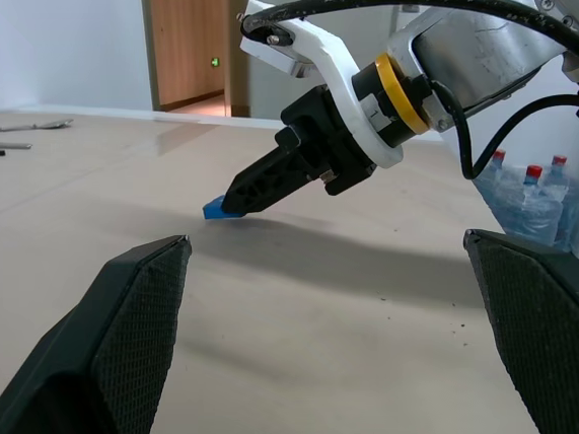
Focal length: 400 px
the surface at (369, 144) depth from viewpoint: 216 millimetres
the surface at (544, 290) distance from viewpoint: 69 millimetres
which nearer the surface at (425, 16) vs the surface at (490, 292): the surface at (490, 292)
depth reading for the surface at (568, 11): 192 millimetres
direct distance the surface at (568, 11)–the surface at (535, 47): 24 millimetres
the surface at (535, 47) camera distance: 191 millimetres
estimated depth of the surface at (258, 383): 170 millimetres
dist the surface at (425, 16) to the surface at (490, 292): 164 millimetres
